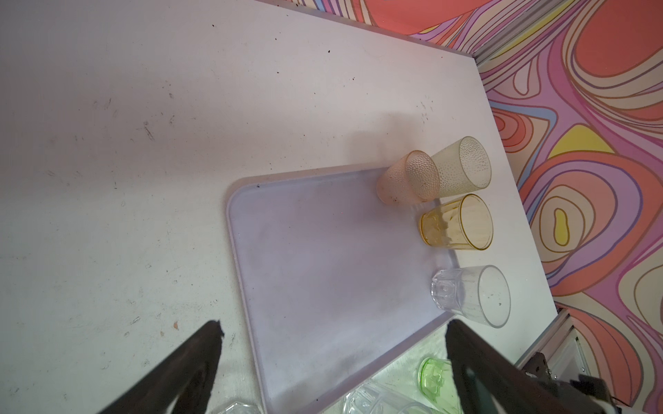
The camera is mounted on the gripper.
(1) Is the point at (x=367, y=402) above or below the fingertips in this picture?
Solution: below
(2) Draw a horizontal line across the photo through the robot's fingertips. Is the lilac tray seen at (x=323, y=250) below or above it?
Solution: above
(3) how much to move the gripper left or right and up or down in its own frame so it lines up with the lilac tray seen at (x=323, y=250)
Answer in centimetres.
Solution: 1.0 centimetres left and 11.5 centimetres down
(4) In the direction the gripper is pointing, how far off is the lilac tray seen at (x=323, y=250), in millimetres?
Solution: 204 millimetres
